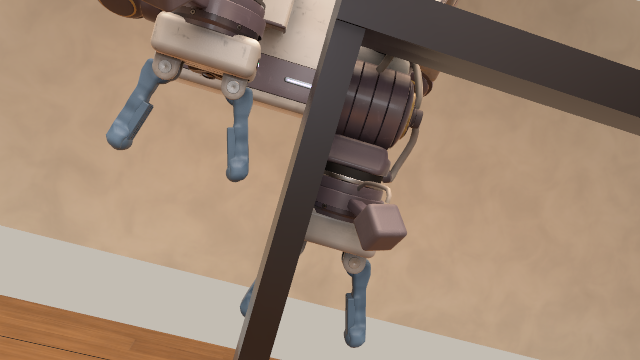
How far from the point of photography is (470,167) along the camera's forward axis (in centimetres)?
429.9

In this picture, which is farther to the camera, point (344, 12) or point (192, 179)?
point (192, 179)

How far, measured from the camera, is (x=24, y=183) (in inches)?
154.37

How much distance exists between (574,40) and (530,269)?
77.98 inches

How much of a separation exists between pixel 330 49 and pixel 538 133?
4.426 meters

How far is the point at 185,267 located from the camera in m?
4.118

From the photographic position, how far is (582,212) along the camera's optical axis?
14.597 ft

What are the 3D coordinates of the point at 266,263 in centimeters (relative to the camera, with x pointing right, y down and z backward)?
(-3.5, 5.5, -33.4)

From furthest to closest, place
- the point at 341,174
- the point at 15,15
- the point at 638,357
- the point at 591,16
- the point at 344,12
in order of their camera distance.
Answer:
the point at 638,357 → the point at 591,16 → the point at 15,15 → the point at 341,174 → the point at 344,12

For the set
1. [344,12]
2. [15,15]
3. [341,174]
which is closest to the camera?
[344,12]

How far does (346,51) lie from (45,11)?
4.226 m

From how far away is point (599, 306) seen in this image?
14.943ft

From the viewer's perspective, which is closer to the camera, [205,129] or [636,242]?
[205,129]

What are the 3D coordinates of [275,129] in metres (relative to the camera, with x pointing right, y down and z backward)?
(-0.356, -0.404, -4.090)

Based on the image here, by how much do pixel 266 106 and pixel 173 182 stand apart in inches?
133.06

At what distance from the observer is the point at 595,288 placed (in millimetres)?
4533

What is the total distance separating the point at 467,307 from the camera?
4.418 metres

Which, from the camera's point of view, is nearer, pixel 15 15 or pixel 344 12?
pixel 344 12

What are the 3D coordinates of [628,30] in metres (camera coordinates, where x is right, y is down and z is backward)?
(2.617, -1.268, -4.334)

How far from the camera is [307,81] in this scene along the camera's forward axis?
763 mm

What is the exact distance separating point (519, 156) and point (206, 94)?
2647 mm

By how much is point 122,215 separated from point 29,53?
1.392 metres

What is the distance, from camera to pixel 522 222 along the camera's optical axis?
4.397 m
